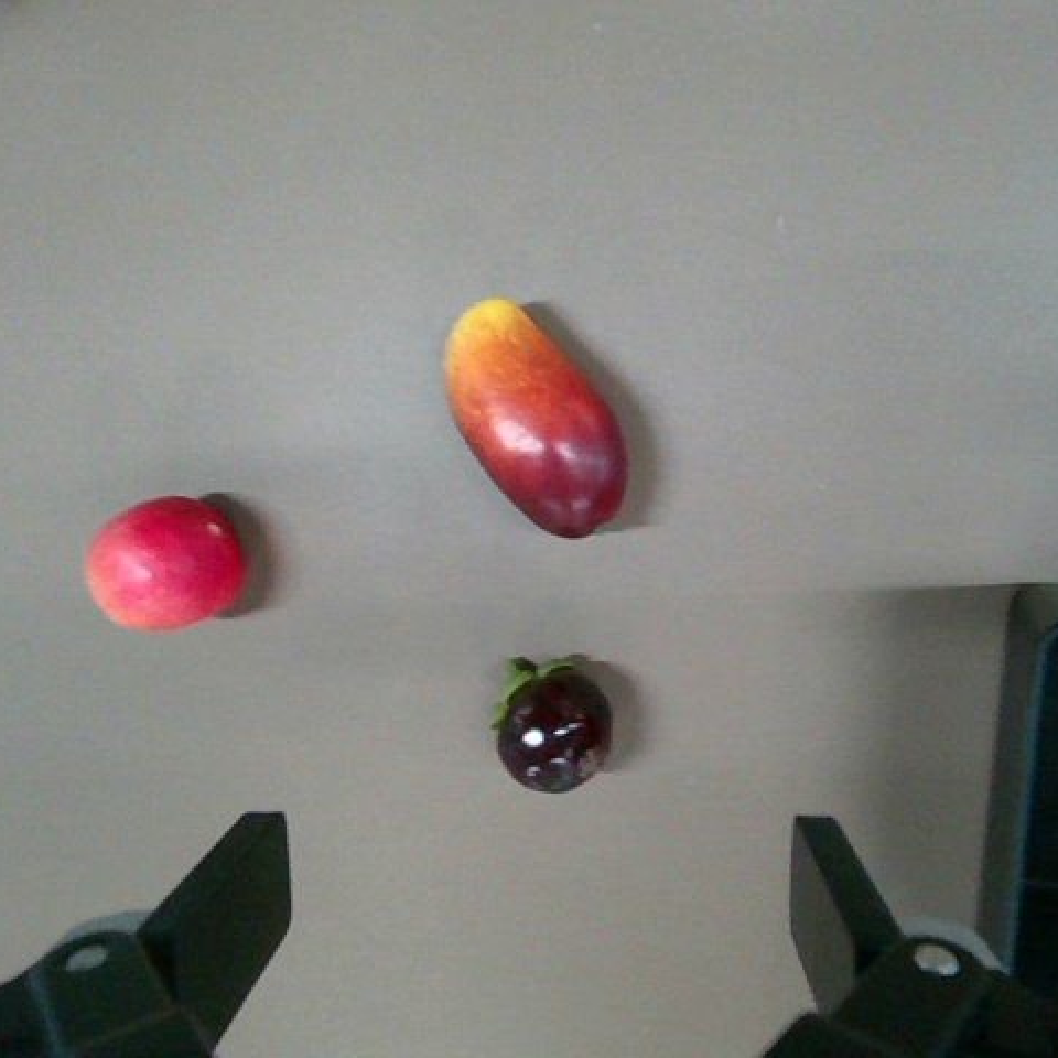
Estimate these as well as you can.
Could you tell me whether the dark maroon fruit would fit into a gap 30 mm wide?
Nope.

